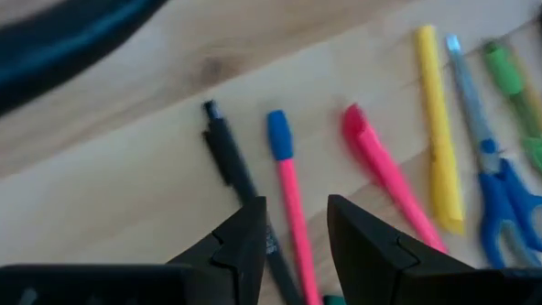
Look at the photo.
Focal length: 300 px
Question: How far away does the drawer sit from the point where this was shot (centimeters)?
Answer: no drawer in view

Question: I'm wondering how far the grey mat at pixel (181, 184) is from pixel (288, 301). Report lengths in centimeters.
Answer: no grey mat visible

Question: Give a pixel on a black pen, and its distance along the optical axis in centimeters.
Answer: (229, 162), 14.9 centimeters

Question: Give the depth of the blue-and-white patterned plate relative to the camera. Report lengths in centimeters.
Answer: not in view

